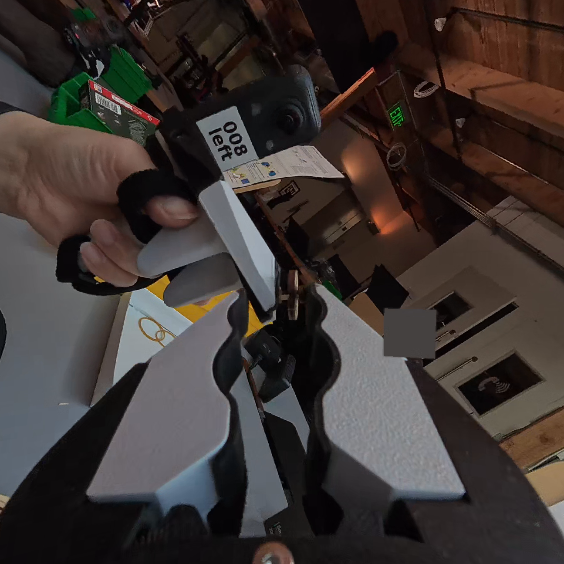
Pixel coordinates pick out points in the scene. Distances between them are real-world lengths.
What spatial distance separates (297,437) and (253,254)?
0.539 metres

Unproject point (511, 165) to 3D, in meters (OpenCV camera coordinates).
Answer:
(2.983, -1.477, 4.811)

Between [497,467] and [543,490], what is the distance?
1.456ft

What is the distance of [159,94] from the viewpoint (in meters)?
1.725

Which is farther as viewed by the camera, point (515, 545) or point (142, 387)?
point (142, 387)

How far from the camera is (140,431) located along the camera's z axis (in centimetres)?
7.1

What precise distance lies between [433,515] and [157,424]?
56 mm

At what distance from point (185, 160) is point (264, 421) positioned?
467mm

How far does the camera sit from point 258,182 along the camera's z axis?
3.837ft

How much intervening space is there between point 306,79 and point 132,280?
16.6 cm

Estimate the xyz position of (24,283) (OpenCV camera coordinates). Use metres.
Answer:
(-0.253, 0.004, 0.342)

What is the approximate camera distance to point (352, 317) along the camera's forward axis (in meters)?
0.112

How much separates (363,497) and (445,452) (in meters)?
0.019

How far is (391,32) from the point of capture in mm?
4825

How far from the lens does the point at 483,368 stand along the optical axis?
169.14 inches

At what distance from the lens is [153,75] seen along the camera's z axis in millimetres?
1882

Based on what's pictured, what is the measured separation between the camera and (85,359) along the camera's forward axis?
339 millimetres

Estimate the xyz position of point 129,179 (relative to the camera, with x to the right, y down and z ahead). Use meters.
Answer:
(-0.074, -0.048, 0.175)

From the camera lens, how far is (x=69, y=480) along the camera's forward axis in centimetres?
6.1
